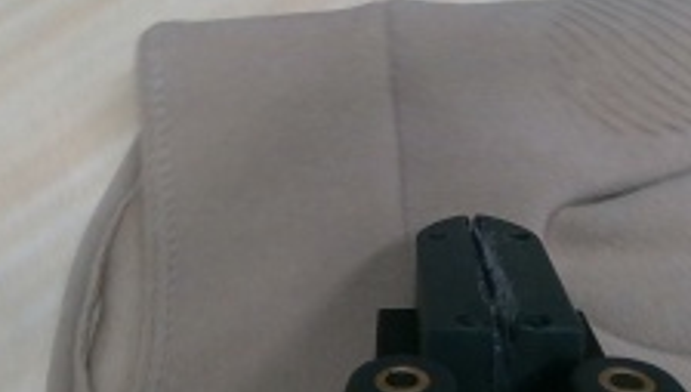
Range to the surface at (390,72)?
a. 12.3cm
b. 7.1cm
a
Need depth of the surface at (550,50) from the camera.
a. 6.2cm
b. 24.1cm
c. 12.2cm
c
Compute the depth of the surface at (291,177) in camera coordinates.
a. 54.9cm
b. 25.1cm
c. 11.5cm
c
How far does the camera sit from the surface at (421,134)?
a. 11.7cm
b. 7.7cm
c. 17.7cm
a
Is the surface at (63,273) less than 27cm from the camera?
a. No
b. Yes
b
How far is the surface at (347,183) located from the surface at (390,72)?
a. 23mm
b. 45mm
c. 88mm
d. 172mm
a
